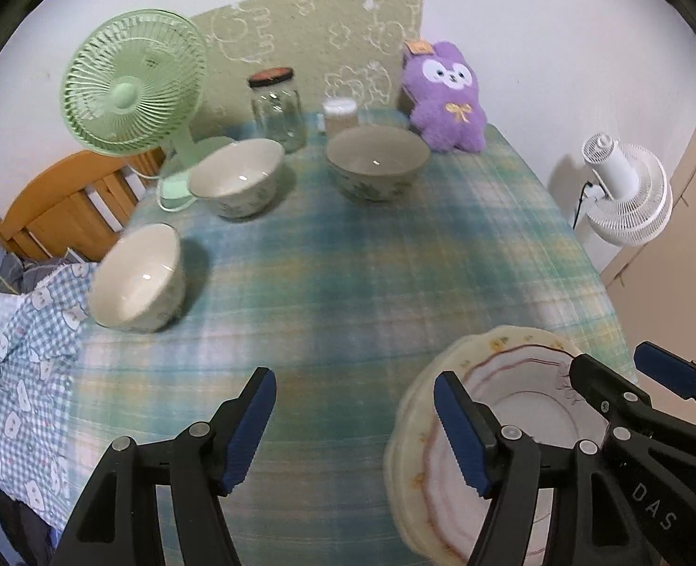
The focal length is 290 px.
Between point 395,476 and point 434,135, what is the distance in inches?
17.81

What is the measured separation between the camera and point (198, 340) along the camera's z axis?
0.853ft

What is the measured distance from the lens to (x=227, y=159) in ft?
1.121

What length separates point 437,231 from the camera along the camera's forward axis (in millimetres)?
323

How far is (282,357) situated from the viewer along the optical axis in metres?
0.248

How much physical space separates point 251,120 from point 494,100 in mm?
509

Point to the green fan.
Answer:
[132, 94]

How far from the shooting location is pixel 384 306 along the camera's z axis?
27.2 centimetres

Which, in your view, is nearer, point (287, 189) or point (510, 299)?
point (510, 299)

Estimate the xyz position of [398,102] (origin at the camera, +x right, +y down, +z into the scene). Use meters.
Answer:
(0.098, -0.363, 0.490)

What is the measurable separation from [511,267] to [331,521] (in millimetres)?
311

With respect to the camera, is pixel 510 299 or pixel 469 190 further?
pixel 469 190

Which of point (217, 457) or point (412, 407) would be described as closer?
point (217, 457)

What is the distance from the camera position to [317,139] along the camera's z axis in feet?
1.510

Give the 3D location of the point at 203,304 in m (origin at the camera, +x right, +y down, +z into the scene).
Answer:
(-0.156, 0.022, 0.284)

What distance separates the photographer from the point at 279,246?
1.056 ft

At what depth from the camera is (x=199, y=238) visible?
0.340 metres

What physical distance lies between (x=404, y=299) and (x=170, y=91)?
1.197 ft
